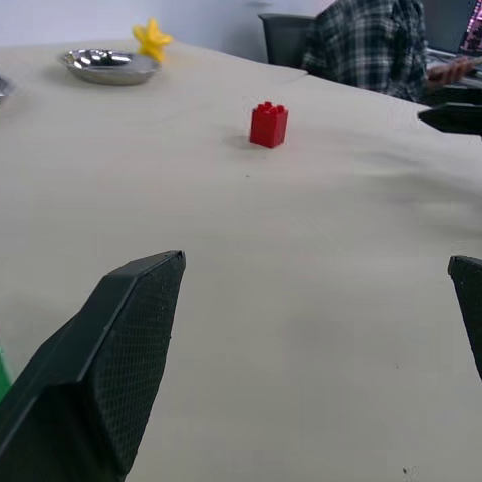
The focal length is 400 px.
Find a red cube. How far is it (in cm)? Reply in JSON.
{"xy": [268, 126], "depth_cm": 44.9}
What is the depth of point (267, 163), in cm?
42.5
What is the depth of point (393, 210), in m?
0.373
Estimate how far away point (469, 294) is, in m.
0.093
